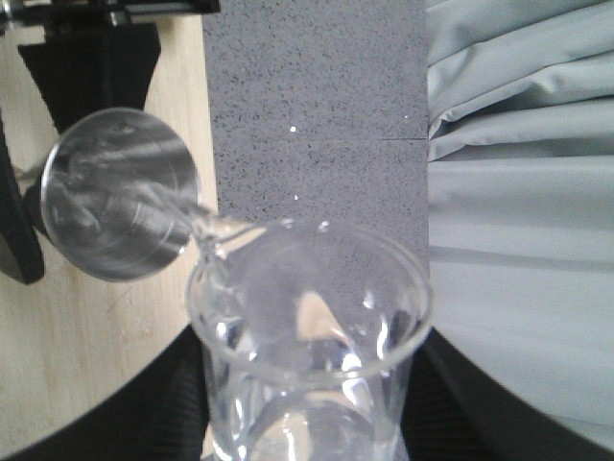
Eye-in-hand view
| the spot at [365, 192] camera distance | 47.7 cm |
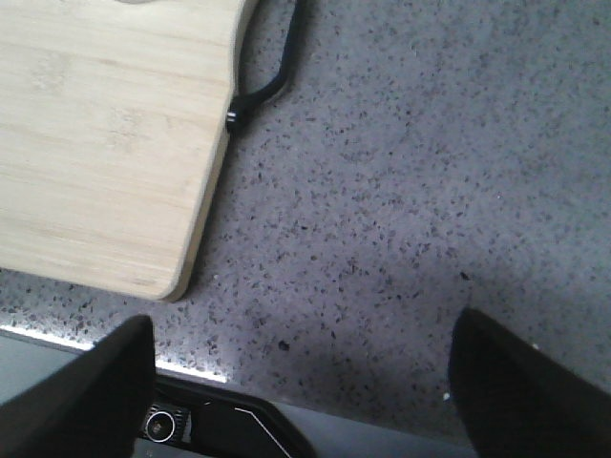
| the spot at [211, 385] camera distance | 19.2 cm |
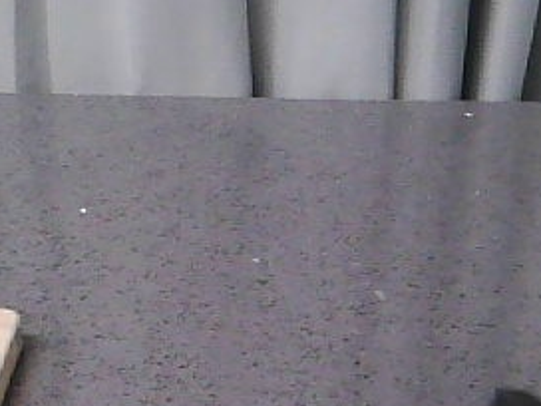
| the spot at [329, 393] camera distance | 44.0 cm |
